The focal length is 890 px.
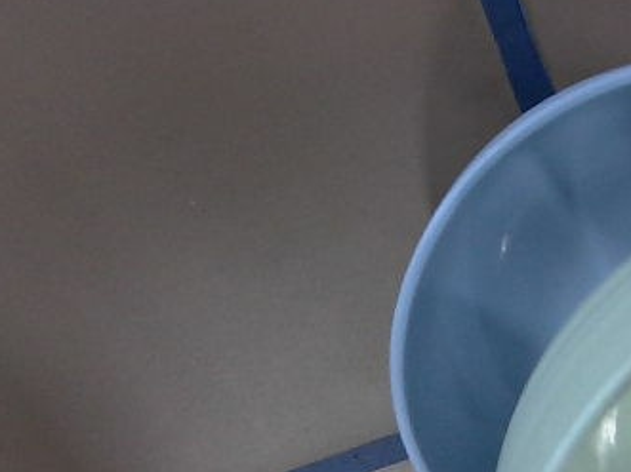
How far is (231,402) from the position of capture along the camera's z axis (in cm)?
27.0

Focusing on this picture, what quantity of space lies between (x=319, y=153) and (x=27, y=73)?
0.08 meters

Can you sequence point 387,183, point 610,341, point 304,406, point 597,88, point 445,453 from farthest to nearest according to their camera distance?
1. point 304,406
2. point 387,183
3. point 445,453
4. point 597,88
5. point 610,341

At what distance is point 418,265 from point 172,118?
0.08 metres

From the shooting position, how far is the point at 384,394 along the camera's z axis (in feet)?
0.86

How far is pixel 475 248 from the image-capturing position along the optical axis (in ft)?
0.73

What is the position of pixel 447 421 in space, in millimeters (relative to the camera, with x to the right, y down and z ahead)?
(33, 47, 222)

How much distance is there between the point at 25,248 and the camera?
0.26 m

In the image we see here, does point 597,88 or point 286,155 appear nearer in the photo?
point 597,88

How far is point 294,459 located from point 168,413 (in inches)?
1.59

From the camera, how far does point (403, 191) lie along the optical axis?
0.24m

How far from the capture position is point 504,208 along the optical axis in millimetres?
222

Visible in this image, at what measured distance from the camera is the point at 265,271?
25.3 cm

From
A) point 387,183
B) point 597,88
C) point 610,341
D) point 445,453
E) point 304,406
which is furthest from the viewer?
point 304,406

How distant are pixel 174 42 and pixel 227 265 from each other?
0.06 m

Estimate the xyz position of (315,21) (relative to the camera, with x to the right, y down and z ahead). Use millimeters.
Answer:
(0, -54, 227)

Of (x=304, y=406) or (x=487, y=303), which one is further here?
(x=304, y=406)

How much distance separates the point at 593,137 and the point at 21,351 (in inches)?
6.84

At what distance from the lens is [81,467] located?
28.4 cm

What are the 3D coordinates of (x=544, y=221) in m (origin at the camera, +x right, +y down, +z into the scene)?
(0.059, -0.004, 0.226)

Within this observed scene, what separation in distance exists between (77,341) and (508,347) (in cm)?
12.4

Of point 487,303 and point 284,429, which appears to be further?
point 284,429

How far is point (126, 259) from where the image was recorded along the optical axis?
0.26m
